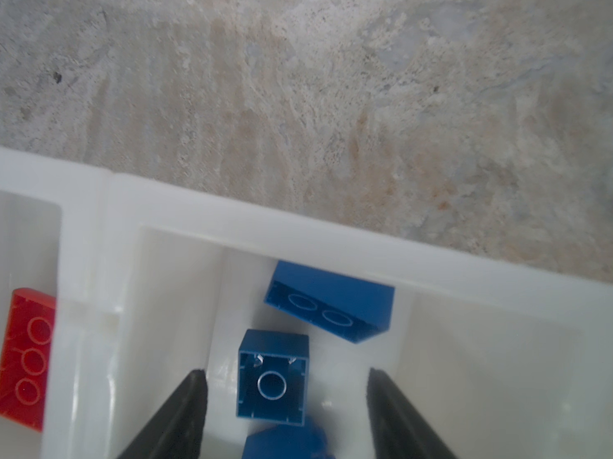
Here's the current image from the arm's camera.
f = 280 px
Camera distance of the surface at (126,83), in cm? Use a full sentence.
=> The camera is separated from the surface at (126,83) by 13.6 centimetres.
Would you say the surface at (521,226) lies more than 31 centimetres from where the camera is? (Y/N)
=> N.
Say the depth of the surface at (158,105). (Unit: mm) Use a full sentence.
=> The surface at (158,105) sits 137 millimetres from the camera.
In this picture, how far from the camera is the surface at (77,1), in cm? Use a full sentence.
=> Seen from the camera, the surface at (77,1) lies at a depth of 13.2 centimetres.
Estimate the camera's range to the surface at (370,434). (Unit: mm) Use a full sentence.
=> From where the picture was taken, the surface at (370,434) is about 154 millimetres away.
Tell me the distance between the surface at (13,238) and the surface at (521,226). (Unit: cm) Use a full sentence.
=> The surface at (521,226) lies at a distance from the surface at (13,238) of about 26.7 centimetres.
